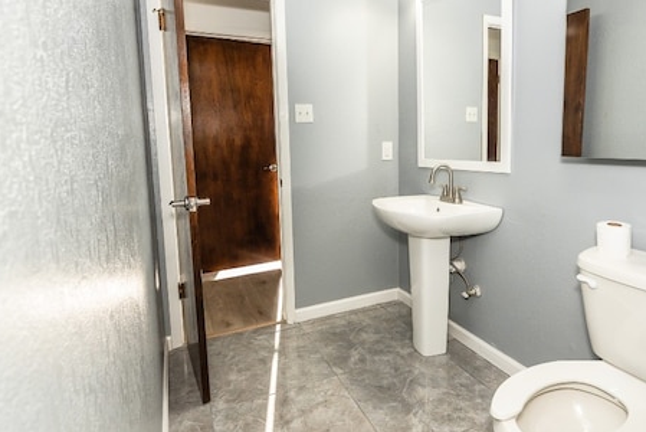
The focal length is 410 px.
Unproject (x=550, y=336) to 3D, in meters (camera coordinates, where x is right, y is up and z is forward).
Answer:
(0.95, -0.50, 1.64)

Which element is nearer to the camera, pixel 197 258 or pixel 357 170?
pixel 197 258

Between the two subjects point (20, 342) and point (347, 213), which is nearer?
point (20, 342)

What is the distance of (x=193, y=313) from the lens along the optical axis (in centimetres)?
181

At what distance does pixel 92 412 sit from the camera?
468mm

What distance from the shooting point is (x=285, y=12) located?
87.6 inches

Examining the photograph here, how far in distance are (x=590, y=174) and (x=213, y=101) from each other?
294 centimetres

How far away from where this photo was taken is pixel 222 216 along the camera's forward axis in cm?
368

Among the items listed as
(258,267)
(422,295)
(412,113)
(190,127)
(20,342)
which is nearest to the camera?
(20,342)

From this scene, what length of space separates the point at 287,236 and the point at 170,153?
780 millimetres

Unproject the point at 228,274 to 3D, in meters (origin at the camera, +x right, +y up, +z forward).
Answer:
(-0.80, -0.49, 3.64)

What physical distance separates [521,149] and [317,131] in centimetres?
117

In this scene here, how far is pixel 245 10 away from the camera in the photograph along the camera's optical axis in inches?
132

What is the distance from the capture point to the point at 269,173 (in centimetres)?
379

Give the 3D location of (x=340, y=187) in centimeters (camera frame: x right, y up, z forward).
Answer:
(12, 18, 251)

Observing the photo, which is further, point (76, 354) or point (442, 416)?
point (442, 416)

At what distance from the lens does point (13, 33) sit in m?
0.28

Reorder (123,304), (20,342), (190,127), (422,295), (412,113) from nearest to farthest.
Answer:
(20,342)
(123,304)
(190,127)
(422,295)
(412,113)

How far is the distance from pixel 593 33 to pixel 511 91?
1.33ft

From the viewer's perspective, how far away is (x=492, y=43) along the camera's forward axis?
1.74 meters

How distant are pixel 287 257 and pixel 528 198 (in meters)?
1.40

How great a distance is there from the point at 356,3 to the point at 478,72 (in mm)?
941

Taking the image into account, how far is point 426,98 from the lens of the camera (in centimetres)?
227
